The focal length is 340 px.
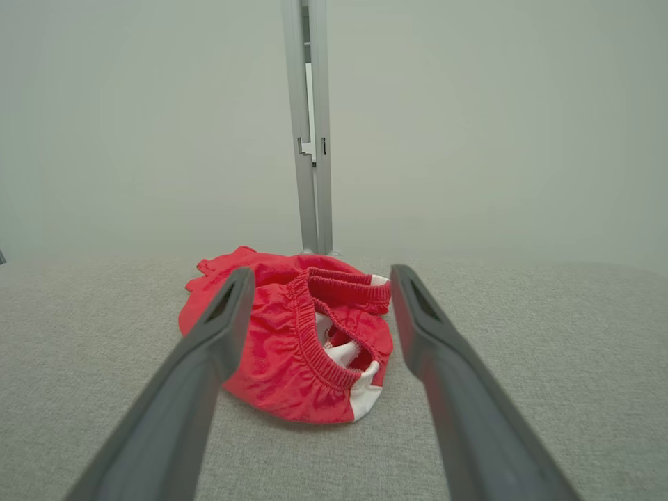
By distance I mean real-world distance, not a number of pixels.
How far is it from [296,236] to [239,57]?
1.315ft

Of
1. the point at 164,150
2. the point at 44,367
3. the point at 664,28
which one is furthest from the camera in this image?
the point at 164,150

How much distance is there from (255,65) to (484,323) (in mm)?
636

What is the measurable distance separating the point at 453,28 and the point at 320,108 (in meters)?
0.27

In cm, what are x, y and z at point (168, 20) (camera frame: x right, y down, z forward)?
(-33.3, -46.7, 66.4)

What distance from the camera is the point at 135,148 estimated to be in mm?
784

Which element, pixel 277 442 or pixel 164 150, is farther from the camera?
pixel 164 150

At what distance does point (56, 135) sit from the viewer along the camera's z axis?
0.79 meters

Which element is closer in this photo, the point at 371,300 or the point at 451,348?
the point at 451,348

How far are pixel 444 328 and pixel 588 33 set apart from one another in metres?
0.76

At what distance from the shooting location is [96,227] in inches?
35.04

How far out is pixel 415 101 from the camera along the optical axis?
2.204ft

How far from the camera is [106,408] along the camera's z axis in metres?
0.26

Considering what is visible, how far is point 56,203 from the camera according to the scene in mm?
874

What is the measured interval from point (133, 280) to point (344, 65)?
53.6 cm

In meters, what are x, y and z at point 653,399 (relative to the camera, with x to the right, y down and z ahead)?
(0.242, 0.113, 0.266)

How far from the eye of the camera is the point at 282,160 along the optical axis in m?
0.76

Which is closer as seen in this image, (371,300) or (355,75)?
(371,300)

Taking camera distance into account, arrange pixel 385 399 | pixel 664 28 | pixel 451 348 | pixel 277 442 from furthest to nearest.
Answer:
1. pixel 664 28
2. pixel 385 399
3. pixel 277 442
4. pixel 451 348

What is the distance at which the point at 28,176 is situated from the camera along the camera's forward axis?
0.85m

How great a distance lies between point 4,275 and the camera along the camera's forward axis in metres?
0.49

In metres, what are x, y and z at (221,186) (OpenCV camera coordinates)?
(-0.265, -0.152, 0.798)

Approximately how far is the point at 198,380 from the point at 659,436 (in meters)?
0.32
